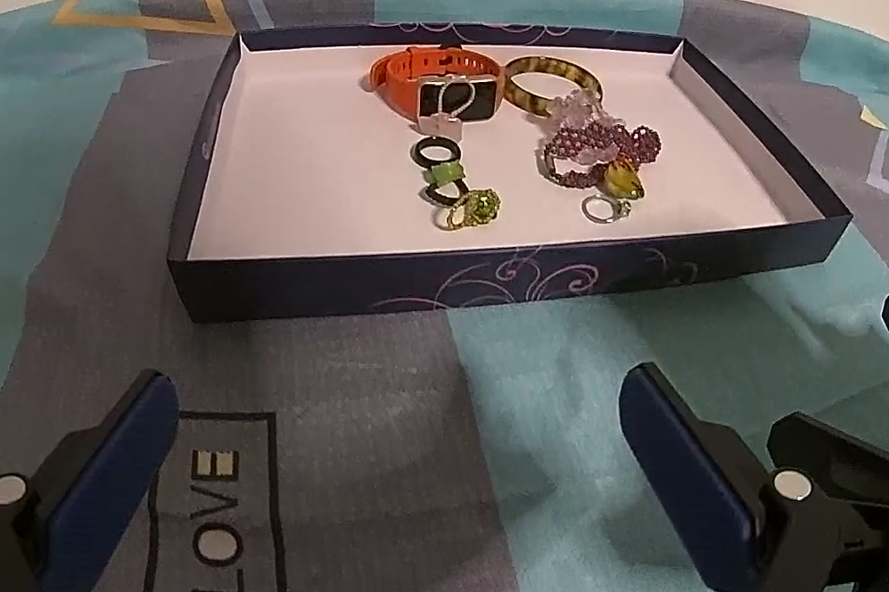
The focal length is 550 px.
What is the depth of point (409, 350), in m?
0.185
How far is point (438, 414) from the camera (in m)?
0.167
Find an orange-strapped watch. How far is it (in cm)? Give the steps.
Location: (445, 89)
Edges: (380, 91), (502, 91)
Size in the image = 502 − 380 = 122 px
Real size ≈ 6.5 cm
Depth = focal length × real size / size in the image = 550 × 6.5 / 122 = 29.3 cm
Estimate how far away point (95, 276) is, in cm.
20.0
